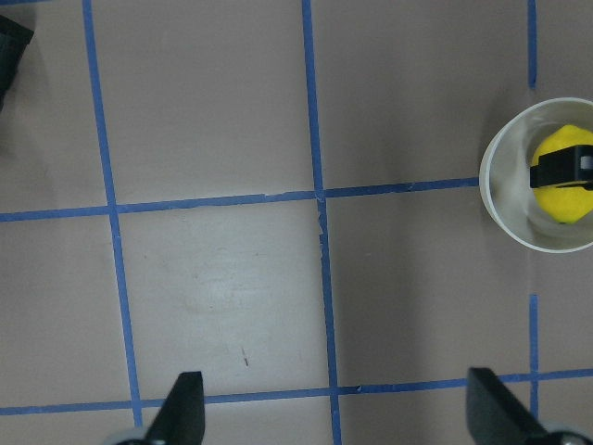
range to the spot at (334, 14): 465 mm
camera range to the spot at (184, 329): 511 mm
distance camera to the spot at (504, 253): 497 mm
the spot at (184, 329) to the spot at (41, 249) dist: 191 mm
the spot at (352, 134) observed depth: 481 mm
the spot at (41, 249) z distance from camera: 500 mm
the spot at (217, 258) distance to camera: 499 mm
